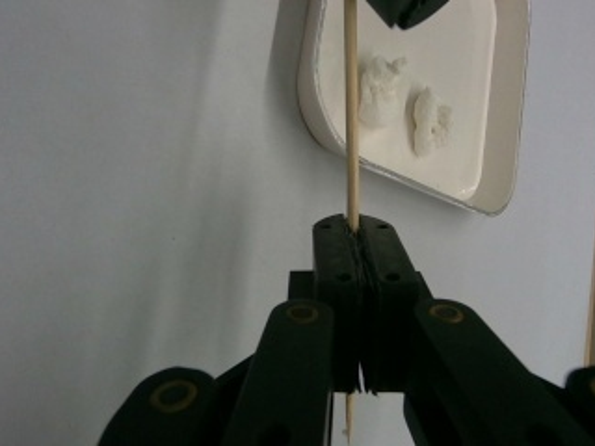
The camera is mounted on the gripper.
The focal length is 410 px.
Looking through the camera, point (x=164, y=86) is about 0.12 metres away.
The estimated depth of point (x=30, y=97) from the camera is 0.10 metres.
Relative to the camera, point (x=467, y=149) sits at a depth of 0.22 metres.
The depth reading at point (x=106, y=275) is 0.11 metres.
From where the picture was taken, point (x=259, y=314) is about 0.14 metres away.
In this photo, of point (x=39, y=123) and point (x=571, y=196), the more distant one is point (x=571, y=196).
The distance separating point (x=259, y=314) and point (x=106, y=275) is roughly 0.05 metres.
